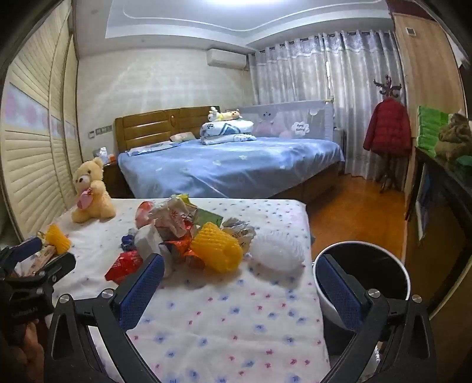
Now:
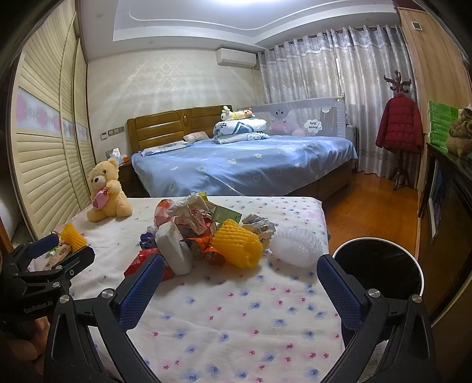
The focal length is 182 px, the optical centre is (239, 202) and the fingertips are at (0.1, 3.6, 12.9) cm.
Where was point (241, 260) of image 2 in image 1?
[221, 264]
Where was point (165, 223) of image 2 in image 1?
[145, 225]
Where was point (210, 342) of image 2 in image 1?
[190, 347]
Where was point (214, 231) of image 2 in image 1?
[194, 234]
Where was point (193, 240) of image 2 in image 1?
[172, 244]
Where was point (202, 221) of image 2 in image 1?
[182, 224]
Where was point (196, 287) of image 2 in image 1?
[177, 291]
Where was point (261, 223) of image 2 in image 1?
[241, 226]
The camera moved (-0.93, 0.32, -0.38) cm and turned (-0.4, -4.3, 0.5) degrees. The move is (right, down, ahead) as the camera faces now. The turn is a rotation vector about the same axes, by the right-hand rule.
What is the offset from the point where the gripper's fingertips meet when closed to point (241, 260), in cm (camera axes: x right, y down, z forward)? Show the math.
Match in image 1: (221, 264)
Lens distortion: small
With the camera's turn undone = (221, 264) rotated by (0.4, 4.3, -0.5) degrees = (235, 262)
Shift in x = 235 - 241 = -6 px, too small to triangulate
Depth by eye: about 24.6 cm
Right of the camera: about 0.3 cm
Down from the camera: about 8.1 cm
Offset = (right, down, depth) - fingertips = (0.3, 8.1, 24.6) - (0.1, 3.6, 12.9) = (0.2, 4.5, 11.7) cm
Would the fingertips close on that exact spot? no
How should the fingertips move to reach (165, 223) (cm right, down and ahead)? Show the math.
Match in image 1: (145, 225)
Lens distortion: too large to triangulate
Depth by eye: about 26.1 cm
Right of the camera: about -11.3 cm
Down from the camera: about 3.3 cm
Offset = (right, down, depth) - fingertips = (-11.3, 3.3, 26.1) - (0.1, 3.6, 12.9) = (-11.4, -0.3, 13.2) cm
Would the fingertips close on that exact spot? no
